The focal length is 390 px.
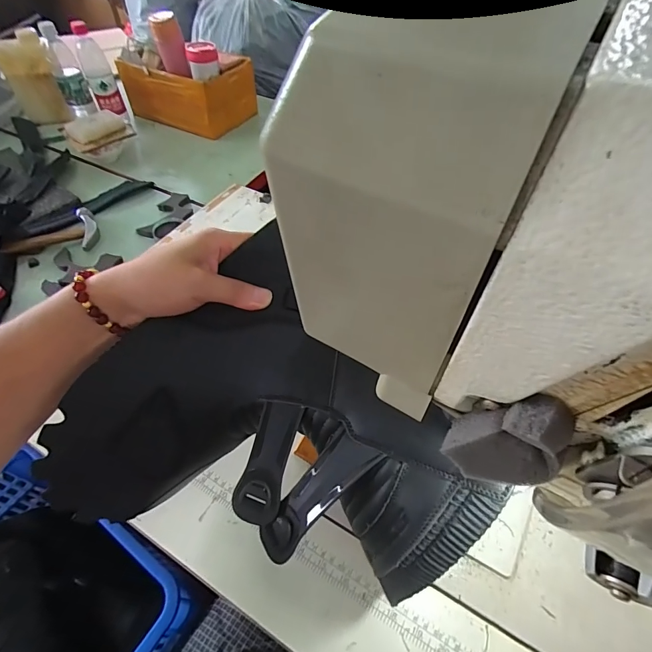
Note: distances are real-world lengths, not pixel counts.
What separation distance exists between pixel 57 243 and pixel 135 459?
2.177 feet

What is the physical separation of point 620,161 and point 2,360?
343 millimetres

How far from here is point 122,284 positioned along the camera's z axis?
0.265 m

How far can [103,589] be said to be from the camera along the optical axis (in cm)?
58.4

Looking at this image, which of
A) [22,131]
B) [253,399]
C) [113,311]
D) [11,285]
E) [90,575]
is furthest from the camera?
[22,131]

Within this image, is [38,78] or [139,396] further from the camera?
[38,78]

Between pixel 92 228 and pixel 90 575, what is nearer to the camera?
pixel 90 575

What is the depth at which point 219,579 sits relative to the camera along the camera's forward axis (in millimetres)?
375

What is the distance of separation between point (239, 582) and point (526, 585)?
0.273 metres

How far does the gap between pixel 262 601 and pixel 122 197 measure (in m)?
0.831

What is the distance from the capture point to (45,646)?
543mm

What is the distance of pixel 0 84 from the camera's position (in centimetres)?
106.7

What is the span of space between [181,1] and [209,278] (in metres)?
1.602

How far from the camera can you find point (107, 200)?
83.3 cm

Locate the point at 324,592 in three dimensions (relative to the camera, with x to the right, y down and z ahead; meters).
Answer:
(-0.002, 0.254, 0.367)

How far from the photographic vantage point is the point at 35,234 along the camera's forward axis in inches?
29.45

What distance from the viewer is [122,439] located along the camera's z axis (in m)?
0.295

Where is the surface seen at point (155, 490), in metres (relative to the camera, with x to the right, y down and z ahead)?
(-0.149, 0.143, 0.336)

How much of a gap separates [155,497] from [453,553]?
253 millimetres

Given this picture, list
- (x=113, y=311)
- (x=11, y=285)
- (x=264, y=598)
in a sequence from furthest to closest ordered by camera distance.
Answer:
(x=11, y=285) > (x=264, y=598) > (x=113, y=311)

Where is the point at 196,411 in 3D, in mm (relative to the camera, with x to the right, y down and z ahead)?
(-105, 69, 311)

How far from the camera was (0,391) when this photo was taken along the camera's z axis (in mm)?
269

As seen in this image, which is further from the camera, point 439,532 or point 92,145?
point 92,145
